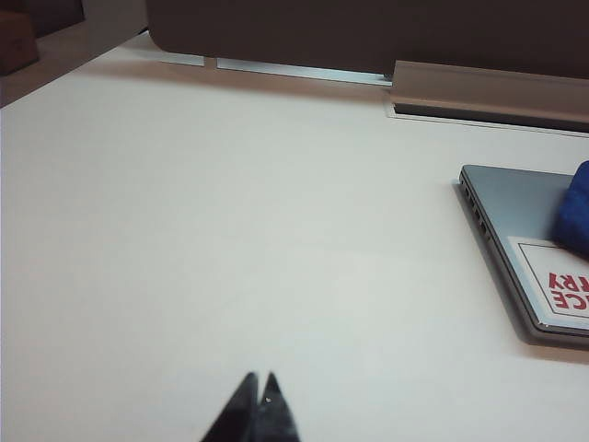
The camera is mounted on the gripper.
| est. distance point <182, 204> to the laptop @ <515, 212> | 30.3 cm |
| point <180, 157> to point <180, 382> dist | 28.2 cm |
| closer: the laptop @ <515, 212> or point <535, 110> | The laptop @ <515, 212> |
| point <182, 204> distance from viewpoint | 38.4 cm |
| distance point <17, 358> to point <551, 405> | 31.1 cm |
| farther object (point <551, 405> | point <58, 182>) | Point <58, 182> |
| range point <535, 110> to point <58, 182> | 69.4 cm |
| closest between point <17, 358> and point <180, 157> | Point <17, 358> |
